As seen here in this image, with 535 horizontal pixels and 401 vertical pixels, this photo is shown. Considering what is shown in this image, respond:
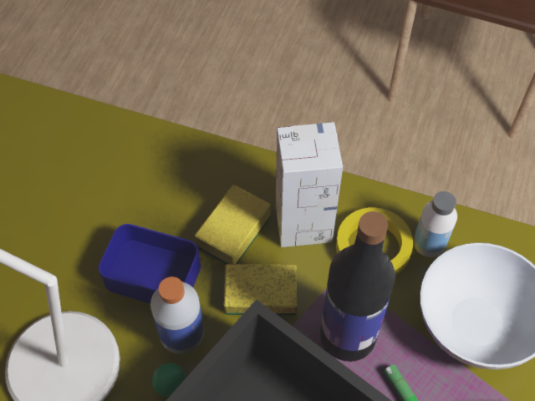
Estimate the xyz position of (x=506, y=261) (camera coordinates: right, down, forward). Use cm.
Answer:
(32.4, 8.3, 108.3)

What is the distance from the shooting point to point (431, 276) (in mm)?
1071

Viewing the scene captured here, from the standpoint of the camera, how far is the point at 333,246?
1.15 metres

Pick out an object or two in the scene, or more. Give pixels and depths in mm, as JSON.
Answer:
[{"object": "box", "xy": [307, 183], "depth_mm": 1007}, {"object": "bottle", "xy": [358, 292], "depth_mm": 890}]

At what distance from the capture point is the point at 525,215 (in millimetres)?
2271

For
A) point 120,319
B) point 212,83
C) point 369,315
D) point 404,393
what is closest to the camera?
point 369,315

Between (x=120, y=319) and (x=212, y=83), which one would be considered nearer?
(x=120, y=319)

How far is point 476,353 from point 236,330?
33.3 cm

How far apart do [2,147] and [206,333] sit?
450 mm

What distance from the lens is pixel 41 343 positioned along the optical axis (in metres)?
1.05

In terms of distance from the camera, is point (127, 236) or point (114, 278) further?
point (127, 236)

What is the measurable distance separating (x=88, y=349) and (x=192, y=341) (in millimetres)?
139

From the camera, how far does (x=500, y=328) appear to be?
1077 millimetres

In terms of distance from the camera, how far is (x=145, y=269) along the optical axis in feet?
3.69

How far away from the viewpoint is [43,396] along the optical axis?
3.329ft

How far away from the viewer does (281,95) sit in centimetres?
249.7

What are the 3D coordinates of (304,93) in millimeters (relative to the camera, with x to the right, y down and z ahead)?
(117, -337, 2503)

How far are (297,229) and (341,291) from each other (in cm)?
21.9
